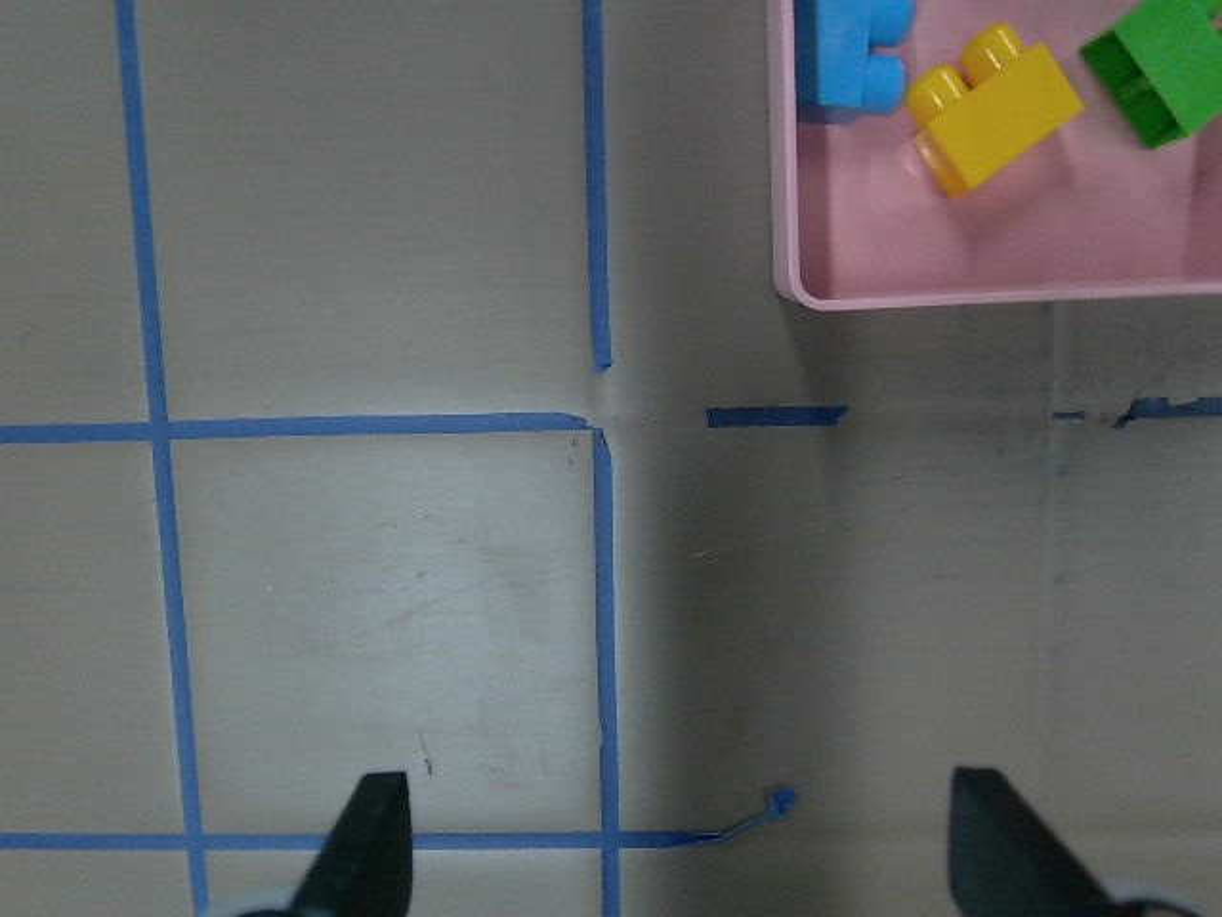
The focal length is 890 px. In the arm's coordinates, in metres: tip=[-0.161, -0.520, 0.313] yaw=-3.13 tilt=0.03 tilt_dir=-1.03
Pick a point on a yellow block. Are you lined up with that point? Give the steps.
Yellow block: at (978, 128)
Spot straight below the gripper: (654, 518)
Offset right in the image ~ 0.154 m
Offset up in the image ~ 0.187 m
Image right, in the arm's axes = (cos(yaw), sin(yaw)) = (cos(-3.13), sin(-3.13)) = (-1.000, -0.012)
Image up, in the arm's axes = (-sin(yaw), cos(yaw)) = (0.012, -1.000)
Move = offset right * image right + offset up * image up = 0.154 * (-1.000, -0.012) + 0.187 * (0.012, -1.000) = (-0.152, -0.189) m
Target = tip + move = (-0.161, -0.520) + (-0.152, -0.189) = (-0.313, -0.709) m
Length of the move = sqrt((-0.152)**2 + (-0.189)**2) = 0.243 m
Lined up (within 0.02 m)? 0.243 >= 0.02, so no
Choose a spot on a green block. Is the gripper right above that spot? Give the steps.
Green block: at (1156, 62)
Spot straight below the gripper: (654, 518)
Offset right in the image ~ 0.234 m
Offset up in the image ~ 0.214 m
Image right, in the arm's axes = (cos(yaw), sin(yaw)) = (cos(-3.13), sin(-3.13)) = (-1.000, -0.012)
Image up, in the arm's axes = (-sin(yaw), cos(yaw)) = (0.012, -1.000)
Move = offset right * image right + offset up * image up = 0.234 * (-1.000, -0.012) + 0.214 * (0.012, -1.000) = (-0.231, -0.217) m
Target = tip + move = (-0.161, -0.520) + (-0.231, -0.217) = (-0.392, -0.737) m
Length of the move = sqrt((-0.231)**2 + (-0.217)**2) = 0.317 m
Lined up (within 0.02 m)? 0.317 >= 0.02, so no
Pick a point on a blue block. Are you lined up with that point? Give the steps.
Blue block: at (846, 81)
Spot straight below the gripper: (654, 518)
Offset right in the image ~ 0.093 m
Offset up in the image ~ 0.210 m
Image right, in the arm's axes = (cos(yaw), sin(yaw)) = (cos(-3.13), sin(-3.13)) = (-1.000, -0.012)
Image up, in the arm's axes = (-sin(yaw), cos(yaw)) = (0.012, -1.000)
Move = offset right * image right + offset up * image up = 0.093 * (-1.000, -0.012) + 0.210 * (0.012, -1.000) = (-0.090, -0.211) m
Target = tip + move = (-0.161, -0.520) + (-0.090, -0.211) = (-0.251, -0.731) m
Length of the move = sqrt((-0.090)**2 + (-0.211)**2) = 0.229 m
Lined up (within 0.02 m)? 0.229 >= 0.02, so no
